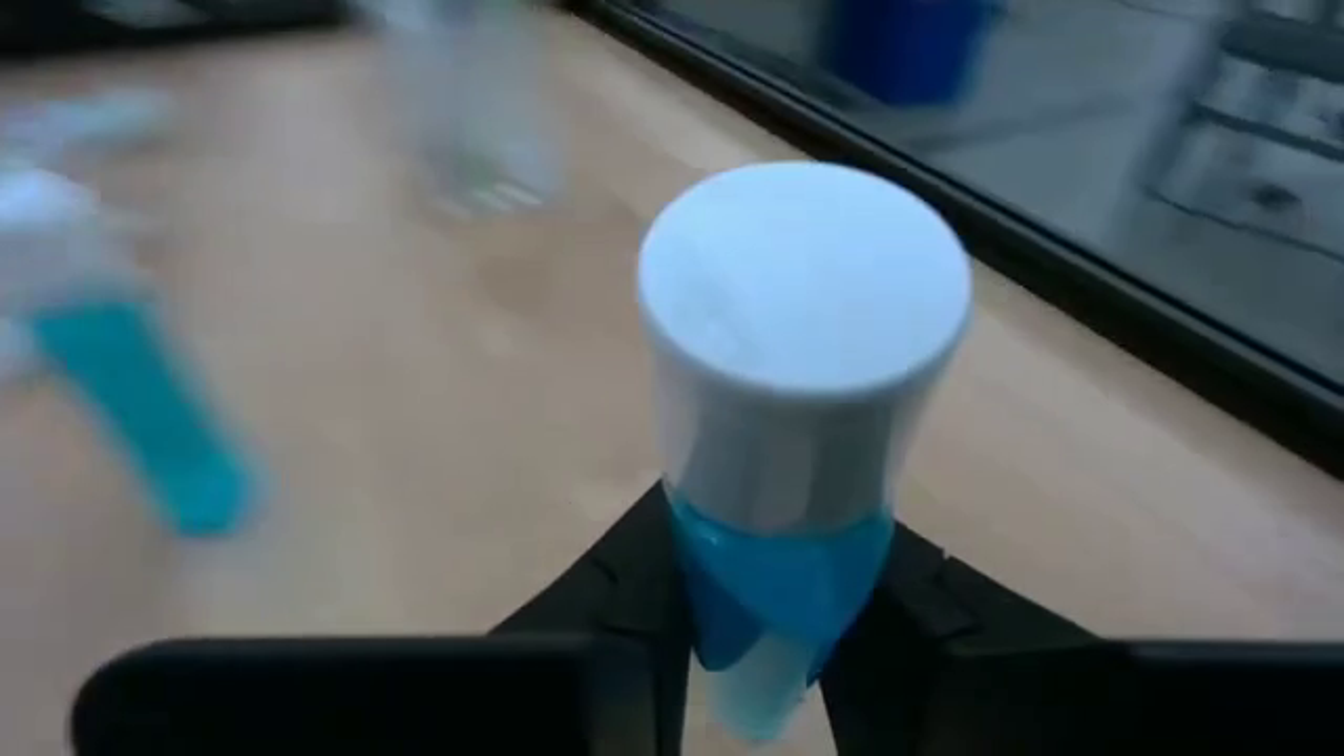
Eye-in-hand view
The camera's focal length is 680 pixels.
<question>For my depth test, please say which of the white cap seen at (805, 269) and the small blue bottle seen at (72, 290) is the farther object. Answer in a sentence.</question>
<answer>From the camera's viewpoint, the farther of the white cap seen at (805, 269) and the small blue bottle seen at (72, 290) is the small blue bottle.</answer>
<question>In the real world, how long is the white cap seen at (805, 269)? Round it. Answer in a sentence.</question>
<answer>The estimated length of the white cap seen at (805, 269) is 0.03 m.</answer>
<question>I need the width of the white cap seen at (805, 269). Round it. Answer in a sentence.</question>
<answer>For the white cap seen at (805, 269), the width is 0.02 m.</answer>
